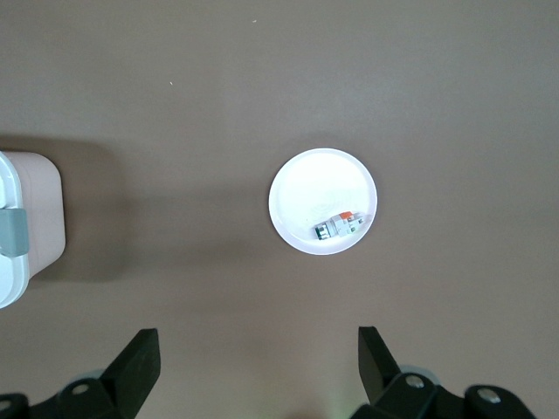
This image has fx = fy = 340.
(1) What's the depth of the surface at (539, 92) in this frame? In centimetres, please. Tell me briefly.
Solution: Close to 55.7cm.
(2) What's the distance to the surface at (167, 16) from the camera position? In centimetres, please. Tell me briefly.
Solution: 53.3cm or so.
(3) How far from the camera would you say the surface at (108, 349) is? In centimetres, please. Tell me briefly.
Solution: Around 64.8cm.
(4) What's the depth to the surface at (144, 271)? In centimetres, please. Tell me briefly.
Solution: Estimated at 61.7cm.
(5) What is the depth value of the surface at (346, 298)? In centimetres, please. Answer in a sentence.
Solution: The camera is 62.8cm from the surface at (346, 298).
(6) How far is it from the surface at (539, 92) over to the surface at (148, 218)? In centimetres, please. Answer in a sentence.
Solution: I'd say 69.9cm.
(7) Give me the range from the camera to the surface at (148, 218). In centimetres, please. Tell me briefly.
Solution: Maybe 59.7cm.
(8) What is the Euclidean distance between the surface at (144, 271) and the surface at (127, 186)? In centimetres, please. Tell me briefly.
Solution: Roughly 15.7cm in a straight line.
